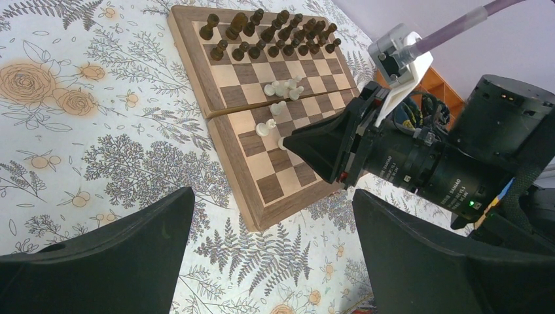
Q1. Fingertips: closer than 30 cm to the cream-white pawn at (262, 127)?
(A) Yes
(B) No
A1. A

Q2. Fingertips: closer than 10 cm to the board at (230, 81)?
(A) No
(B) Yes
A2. A

